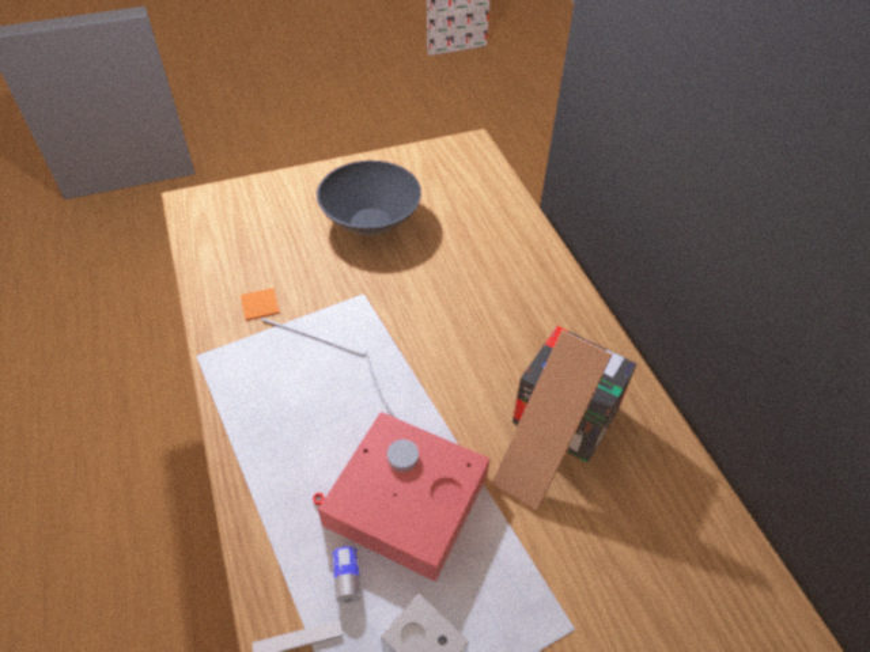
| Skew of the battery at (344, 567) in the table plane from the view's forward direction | 10° |
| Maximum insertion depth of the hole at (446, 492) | 0.5 cm |
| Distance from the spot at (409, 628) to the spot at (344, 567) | 11.2 cm |
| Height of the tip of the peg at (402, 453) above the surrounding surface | 1.1 cm |
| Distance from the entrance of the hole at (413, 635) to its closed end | 0.6 cm |
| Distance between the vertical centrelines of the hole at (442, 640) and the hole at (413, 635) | 2.7 cm |
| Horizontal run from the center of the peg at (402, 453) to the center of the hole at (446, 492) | 6.4 cm |
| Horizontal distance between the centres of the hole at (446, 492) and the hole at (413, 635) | 16.2 cm |
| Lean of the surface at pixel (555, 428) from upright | 41° |
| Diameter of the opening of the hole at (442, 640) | 0.9 cm |
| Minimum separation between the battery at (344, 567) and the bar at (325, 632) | 1.7 cm |
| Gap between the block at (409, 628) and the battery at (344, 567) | 5.7 cm |
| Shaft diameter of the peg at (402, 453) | 3.5 cm |
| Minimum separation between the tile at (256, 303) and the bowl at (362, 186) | 12.8 cm |
